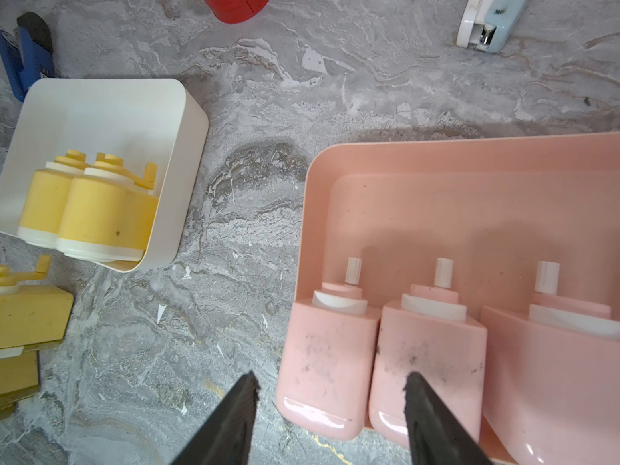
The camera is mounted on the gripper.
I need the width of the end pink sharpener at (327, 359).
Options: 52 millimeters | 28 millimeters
52 millimeters
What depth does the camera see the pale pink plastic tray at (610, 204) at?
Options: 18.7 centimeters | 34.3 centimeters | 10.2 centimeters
18.7 centimeters
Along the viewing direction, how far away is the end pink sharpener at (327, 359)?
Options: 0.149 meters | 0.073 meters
0.149 meters
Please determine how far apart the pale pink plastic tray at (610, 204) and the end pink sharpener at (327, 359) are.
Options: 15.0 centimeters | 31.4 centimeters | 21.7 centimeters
21.7 centimeters
